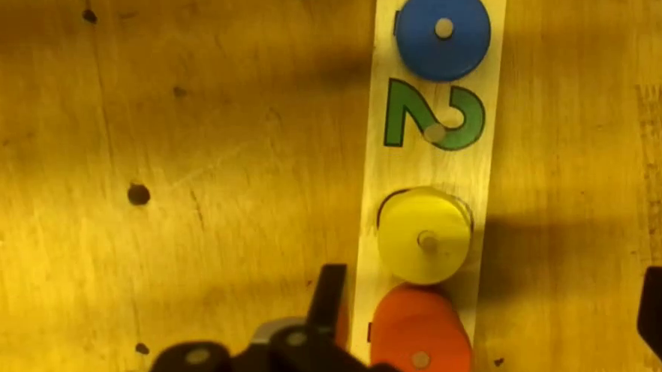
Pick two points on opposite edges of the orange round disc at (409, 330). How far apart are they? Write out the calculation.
Physical size ≈ 4.2 cm
Edges: (375, 313), (471, 361)
Size in pixels = √((471 - 375)² + (361 - 313)²) = 107 px
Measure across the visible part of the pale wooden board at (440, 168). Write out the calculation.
Physical size ≈ 5.4 cm
Edges: (365, 163), (489, 172)
Size in pixels = √((489 - 365)² + (172 - 163)²) = 124 px
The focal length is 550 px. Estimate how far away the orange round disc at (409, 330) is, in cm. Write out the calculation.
Depth = focal length × physical size / size in pixels = 550 × 4.2 / 107 = 21.6 cm
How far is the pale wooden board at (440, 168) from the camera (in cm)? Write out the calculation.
Depth = focal length × physical size / size in pixels = 550 × 5.4 / 124 = 24.0 cm
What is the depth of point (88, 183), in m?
0.238
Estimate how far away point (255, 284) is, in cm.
24.6
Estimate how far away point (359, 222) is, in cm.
24.4
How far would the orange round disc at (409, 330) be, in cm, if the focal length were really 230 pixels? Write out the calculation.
Depth = focal length × physical size / size in pixels = 230 × 4.2 / 107 = 9.0 cm
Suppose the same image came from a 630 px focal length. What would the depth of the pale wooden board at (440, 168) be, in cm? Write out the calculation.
Depth = focal length × physical size / size in pixels = 630 × 5.4 / 124 = 27.4 cm
